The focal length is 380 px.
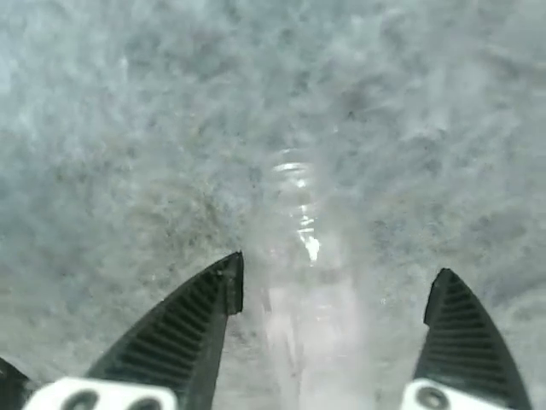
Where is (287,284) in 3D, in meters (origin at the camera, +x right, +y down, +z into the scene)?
(0.002, 0.034, 0.164)

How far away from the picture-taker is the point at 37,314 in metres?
0.181

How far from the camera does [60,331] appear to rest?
0.187m

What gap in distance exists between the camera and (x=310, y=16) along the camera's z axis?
11.4 cm

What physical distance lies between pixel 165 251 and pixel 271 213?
0.157 feet

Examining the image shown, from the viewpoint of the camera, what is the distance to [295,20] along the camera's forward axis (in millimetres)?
115

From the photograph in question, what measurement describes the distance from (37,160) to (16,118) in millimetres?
15

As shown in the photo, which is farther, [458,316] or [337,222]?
[337,222]

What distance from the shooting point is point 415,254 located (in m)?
0.153

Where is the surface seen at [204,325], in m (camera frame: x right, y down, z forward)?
(-0.020, 0.031, 0.101)

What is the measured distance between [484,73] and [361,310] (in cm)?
10.4

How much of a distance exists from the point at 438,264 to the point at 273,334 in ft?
0.263

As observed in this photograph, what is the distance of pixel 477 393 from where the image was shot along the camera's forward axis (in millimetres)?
76

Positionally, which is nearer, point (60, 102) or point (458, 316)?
point (458, 316)

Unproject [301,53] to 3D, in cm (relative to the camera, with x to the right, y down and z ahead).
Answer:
(0.6, -4.7, 11.9)

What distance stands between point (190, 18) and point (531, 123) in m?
0.114

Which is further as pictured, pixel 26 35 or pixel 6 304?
pixel 6 304

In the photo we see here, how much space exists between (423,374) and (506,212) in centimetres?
8.6

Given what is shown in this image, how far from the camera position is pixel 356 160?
134 millimetres

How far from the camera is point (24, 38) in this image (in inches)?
4.63

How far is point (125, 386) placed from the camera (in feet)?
0.243

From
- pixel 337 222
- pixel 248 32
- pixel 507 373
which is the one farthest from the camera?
pixel 337 222

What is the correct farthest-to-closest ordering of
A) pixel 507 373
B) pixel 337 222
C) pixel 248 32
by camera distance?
pixel 337 222
pixel 248 32
pixel 507 373
